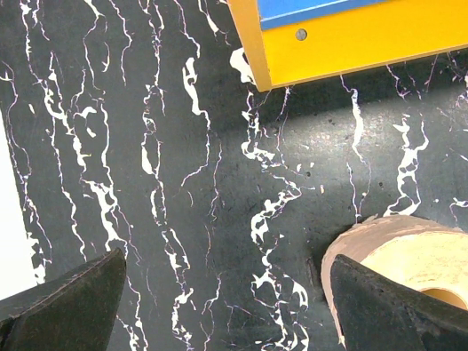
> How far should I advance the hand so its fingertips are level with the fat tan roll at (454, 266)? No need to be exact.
3 cm
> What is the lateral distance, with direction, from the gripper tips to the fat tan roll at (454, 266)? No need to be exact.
right: 14 cm
